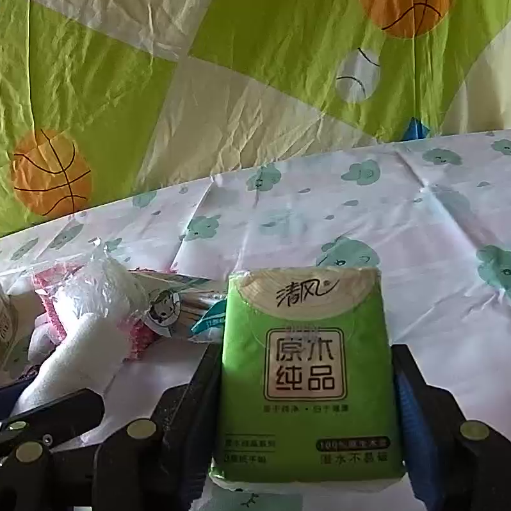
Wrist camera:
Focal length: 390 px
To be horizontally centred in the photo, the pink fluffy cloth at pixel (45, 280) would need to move right.
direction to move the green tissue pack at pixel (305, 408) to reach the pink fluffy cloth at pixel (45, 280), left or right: left
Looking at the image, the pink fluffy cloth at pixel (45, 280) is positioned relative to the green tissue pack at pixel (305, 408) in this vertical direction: up.
